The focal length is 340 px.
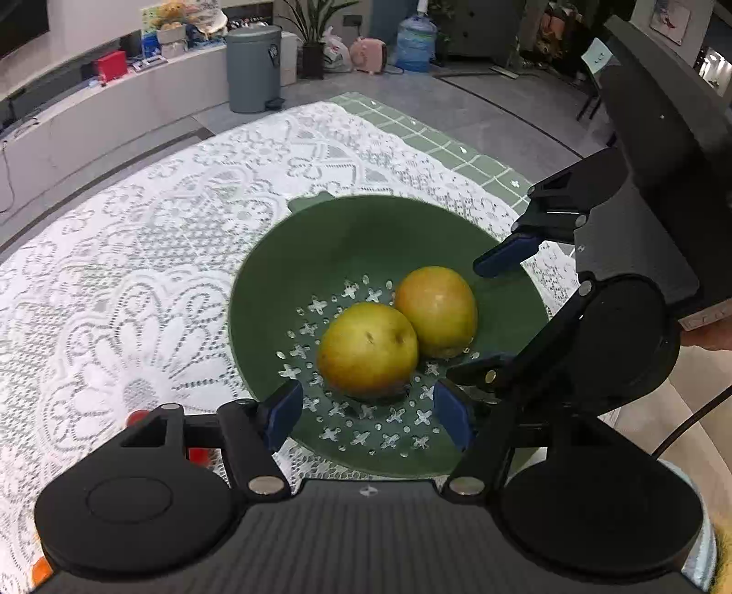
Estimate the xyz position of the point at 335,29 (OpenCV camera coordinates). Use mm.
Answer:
(-211, -1800, 1682)

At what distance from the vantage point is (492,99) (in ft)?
6.137

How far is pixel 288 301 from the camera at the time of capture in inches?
9.72

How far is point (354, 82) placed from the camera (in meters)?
1.685

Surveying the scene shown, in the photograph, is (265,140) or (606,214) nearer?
(606,214)

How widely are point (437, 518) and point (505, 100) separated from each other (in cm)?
257.1

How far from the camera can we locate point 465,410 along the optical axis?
0.356ft

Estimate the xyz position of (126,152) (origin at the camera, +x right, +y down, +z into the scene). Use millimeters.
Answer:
(-1054, -668, 1111)

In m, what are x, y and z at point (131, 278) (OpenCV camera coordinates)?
(-0.231, -0.026, 0.275)

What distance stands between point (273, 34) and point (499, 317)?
4.934 ft

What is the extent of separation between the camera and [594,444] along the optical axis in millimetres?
70

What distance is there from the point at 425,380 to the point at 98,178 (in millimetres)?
1492

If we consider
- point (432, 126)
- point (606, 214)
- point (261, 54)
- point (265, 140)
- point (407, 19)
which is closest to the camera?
point (606, 214)

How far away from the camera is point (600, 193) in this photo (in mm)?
135

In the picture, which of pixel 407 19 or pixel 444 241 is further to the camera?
pixel 407 19

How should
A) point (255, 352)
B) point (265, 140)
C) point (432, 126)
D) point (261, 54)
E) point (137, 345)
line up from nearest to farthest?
point (255, 352), point (137, 345), point (265, 140), point (261, 54), point (432, 126)

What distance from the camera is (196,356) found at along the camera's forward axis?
243 mm

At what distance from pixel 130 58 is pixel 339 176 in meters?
1.658

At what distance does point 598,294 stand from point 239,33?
1.605 meters

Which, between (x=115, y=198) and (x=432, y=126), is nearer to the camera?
(x=115, y=198)

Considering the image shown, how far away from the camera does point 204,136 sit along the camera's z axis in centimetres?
119.3

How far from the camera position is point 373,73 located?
5.941ft

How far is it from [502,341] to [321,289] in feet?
0.486
